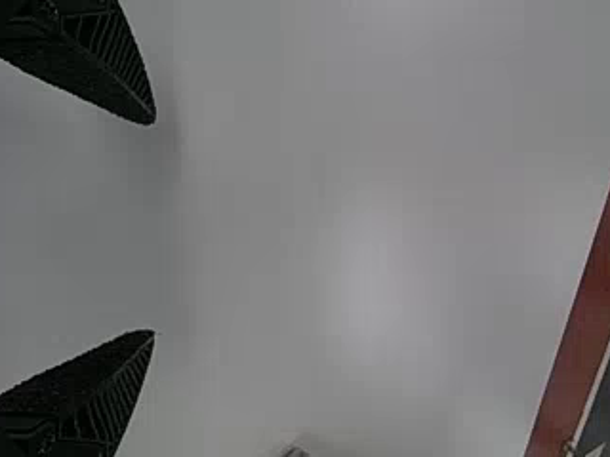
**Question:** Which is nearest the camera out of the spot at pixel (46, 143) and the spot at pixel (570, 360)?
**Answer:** spot at pixel (46, 143)

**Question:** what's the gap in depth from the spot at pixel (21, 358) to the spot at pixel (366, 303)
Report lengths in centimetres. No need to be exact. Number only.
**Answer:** 10

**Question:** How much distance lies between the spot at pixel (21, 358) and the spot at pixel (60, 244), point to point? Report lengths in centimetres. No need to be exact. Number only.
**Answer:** 7

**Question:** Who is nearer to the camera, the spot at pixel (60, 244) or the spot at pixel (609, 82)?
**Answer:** spot at pixel (60, 244)

